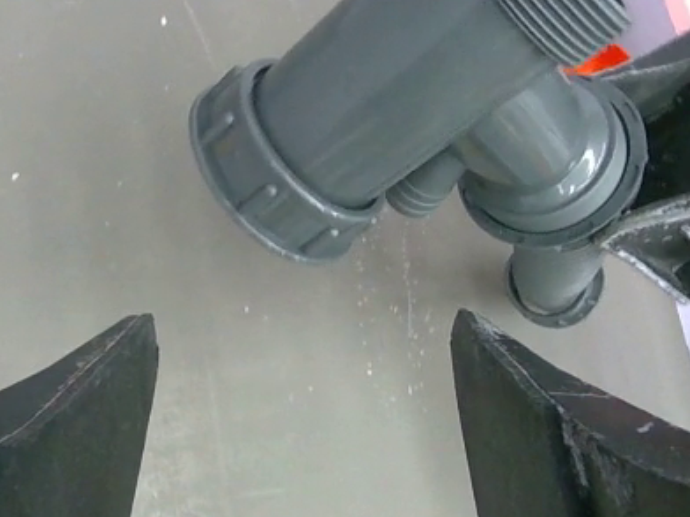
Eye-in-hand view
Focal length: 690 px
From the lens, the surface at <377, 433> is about 20 inches away.
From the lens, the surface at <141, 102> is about 18 inches away.
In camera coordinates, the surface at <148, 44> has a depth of 18 inches.
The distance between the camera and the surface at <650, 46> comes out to 33 inches.
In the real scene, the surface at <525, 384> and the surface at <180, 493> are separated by 14 inches, point to point.
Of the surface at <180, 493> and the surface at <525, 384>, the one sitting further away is the surface at <180, 493>.
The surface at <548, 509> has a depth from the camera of 4 inches.
